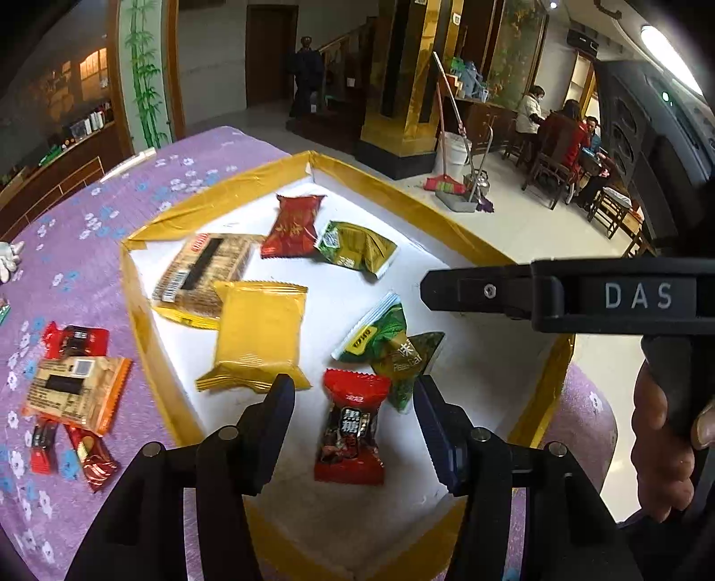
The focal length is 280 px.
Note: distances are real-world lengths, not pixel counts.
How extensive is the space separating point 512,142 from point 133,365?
14.110ft

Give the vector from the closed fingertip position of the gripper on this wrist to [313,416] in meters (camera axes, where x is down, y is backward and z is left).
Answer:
(0.029, -0.022, 0.023)

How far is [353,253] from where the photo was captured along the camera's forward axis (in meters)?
0.22

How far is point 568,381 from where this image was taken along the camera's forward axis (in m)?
0.17

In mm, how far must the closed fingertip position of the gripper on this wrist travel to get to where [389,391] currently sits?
33

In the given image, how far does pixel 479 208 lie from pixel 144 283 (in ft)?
7.03

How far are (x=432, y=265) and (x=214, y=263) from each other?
182 mm

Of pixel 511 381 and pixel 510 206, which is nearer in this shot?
pixel 511 381

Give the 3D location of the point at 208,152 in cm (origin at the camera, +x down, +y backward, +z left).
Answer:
(-28.7, -39.5, 26.7)

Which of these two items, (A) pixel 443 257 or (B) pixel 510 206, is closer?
(A) pixel 443 257

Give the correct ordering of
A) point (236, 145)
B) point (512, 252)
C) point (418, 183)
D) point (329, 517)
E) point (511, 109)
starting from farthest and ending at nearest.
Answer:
point (511, 109)
point (418, 183)
point (512, 252)
point (236, 145)
point (329, 517)

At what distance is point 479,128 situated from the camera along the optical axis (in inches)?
83.09

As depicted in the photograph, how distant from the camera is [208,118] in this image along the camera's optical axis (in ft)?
10.42

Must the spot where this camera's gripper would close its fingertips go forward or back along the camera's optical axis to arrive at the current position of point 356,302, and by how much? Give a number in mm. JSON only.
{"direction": "forward", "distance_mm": 73}

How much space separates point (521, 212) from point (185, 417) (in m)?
2.58

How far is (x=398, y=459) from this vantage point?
0.452 ft

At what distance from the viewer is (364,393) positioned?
147 mm

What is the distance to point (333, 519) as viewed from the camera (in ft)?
0.38

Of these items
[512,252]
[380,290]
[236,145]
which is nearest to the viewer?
[380,290]

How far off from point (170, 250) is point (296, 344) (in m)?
0.18

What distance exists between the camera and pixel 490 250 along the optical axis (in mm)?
190

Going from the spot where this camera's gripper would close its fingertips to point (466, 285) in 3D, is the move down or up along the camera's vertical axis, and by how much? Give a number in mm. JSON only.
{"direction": "up", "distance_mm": 44}

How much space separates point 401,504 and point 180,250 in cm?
25.6

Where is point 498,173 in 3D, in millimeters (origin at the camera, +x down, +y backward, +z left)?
(-1511, -2493, -1631)

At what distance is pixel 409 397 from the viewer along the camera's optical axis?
0.504ft

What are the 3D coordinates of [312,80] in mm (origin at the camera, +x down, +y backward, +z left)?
(-2498, -2218, 447)

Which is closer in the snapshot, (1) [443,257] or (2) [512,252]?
(1) [443,257]
